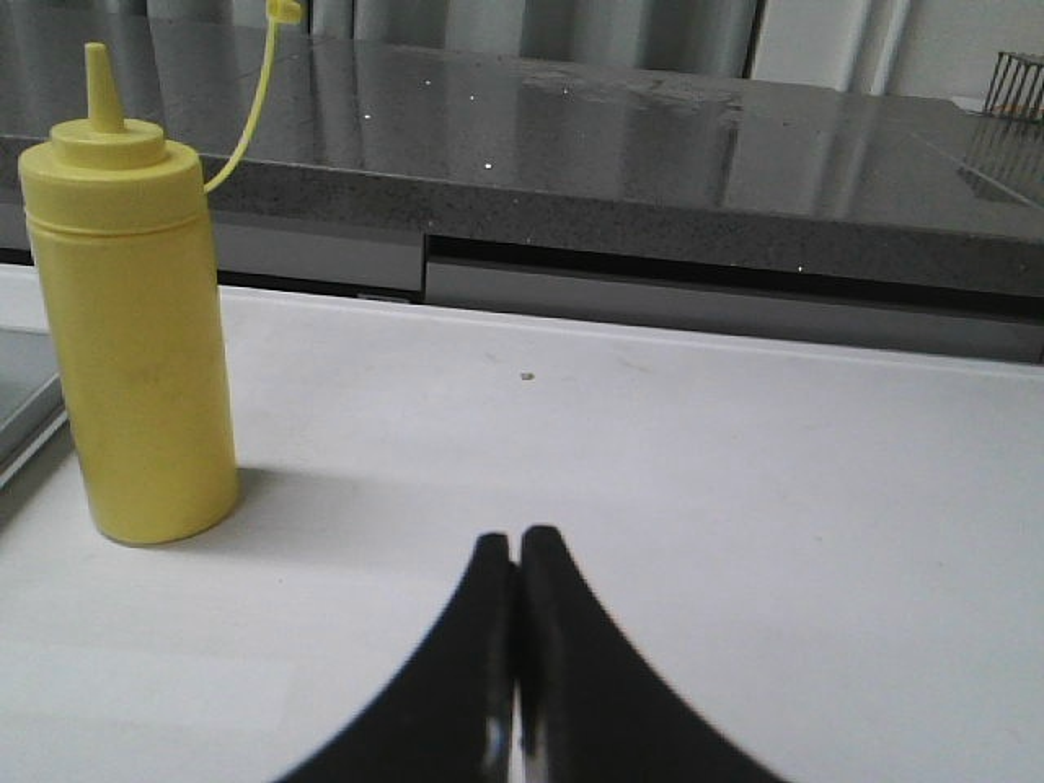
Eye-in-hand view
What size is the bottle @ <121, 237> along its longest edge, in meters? 0.20
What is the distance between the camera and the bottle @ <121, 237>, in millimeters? 284
